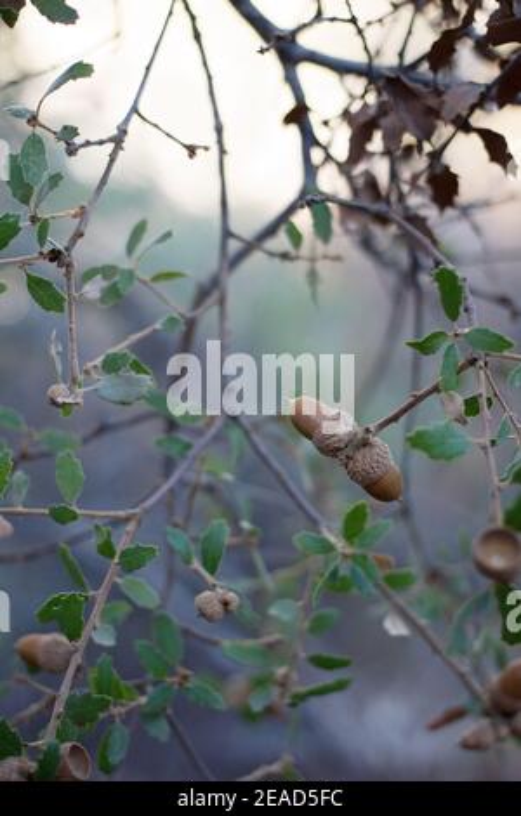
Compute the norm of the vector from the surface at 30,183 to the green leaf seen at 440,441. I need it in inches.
7.1 in.
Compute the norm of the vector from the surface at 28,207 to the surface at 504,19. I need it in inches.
7.5 in.
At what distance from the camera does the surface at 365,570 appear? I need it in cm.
63.4 cm.
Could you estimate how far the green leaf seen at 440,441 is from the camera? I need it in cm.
52.6 cm.
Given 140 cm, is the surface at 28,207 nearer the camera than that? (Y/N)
Y.
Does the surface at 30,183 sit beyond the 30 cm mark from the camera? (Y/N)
Y.
